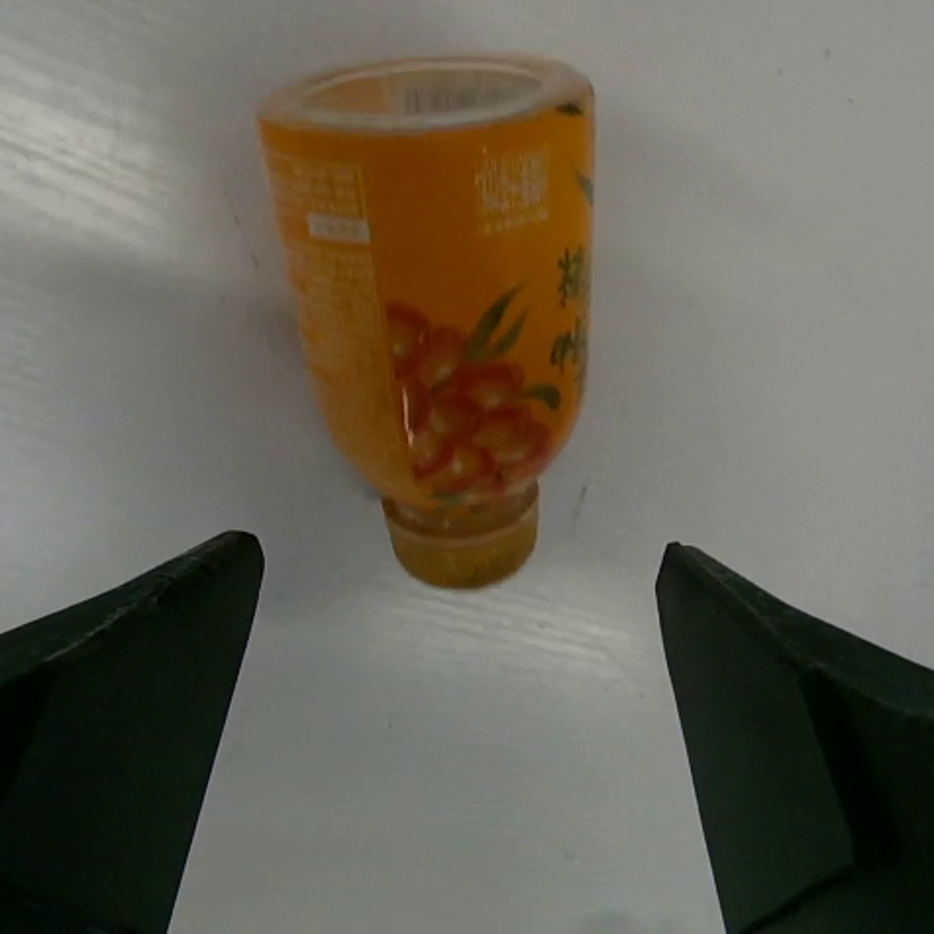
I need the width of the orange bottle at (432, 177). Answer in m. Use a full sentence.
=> A gripper closing on the orange bottle at (432, 177) needs an opening of about 0.058 metres.
